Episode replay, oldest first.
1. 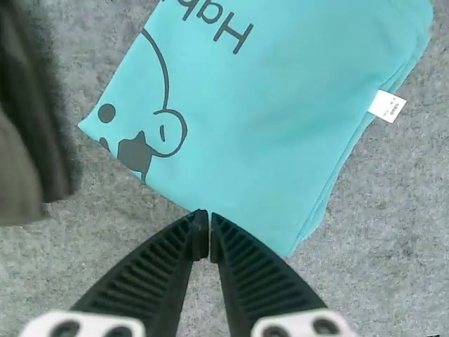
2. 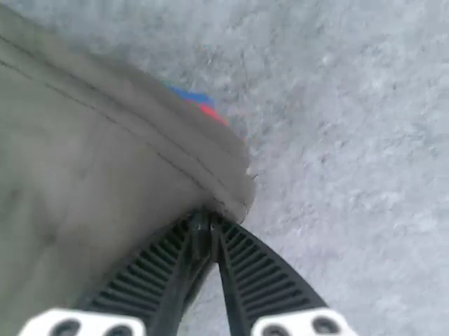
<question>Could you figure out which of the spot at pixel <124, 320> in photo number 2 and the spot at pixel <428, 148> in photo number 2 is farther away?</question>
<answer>The spot at pixel <428, 148> in photo number 2</answer>
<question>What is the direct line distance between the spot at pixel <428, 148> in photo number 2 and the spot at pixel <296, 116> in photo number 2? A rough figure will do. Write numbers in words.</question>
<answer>Four inches</answer>
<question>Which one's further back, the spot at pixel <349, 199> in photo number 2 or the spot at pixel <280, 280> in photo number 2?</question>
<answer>The spot at pixel <349, 199> in photo number 2</answer>
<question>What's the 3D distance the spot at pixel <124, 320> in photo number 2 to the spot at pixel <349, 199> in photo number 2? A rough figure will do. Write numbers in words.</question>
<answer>Seven inches</answer>
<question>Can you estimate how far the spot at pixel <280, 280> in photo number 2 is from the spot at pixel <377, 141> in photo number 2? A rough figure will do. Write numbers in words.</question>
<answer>Six inches</answer>
